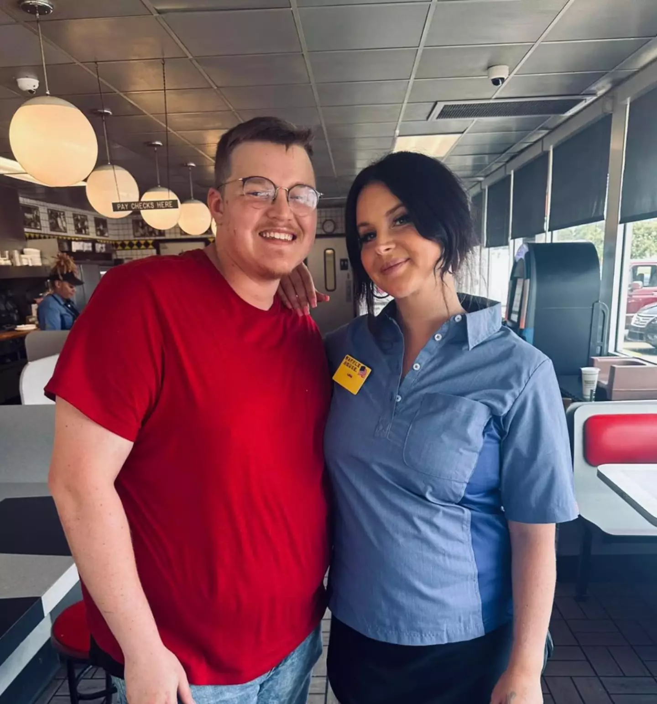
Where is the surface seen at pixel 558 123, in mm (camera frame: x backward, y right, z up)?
(-5125, 2366, 2352)

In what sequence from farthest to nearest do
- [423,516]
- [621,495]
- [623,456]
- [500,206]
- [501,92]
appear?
[500,206] > [501,92] > [623,456] > [621,495] > [423,516]

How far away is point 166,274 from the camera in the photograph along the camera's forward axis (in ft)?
3.18

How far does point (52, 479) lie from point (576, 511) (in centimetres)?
99

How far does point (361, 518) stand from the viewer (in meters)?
1.05

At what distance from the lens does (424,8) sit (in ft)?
8.85

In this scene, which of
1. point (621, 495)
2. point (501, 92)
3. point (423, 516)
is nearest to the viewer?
point (423, 516)

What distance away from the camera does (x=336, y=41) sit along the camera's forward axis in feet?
9.99

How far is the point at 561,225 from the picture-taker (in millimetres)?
5262

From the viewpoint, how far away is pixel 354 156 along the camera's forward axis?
6.39 metres

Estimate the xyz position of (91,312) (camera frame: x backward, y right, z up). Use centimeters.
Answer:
(-88, -42, 7)

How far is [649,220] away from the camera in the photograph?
3.81m

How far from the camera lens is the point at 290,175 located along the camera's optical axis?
107 cm

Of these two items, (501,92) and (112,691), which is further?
(501,92)

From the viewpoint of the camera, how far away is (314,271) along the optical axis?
11906 mm

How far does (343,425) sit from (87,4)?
108 inches

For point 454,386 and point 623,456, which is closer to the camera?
point 454,386

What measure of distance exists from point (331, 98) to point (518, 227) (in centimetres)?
368

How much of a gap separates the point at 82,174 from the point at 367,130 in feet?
10.8

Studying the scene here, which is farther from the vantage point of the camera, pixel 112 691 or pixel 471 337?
pixel 112 691

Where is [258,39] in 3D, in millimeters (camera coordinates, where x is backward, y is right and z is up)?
(-2992, -418, 1874)

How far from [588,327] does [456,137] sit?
9.76 feet

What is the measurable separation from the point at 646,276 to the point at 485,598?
390cm
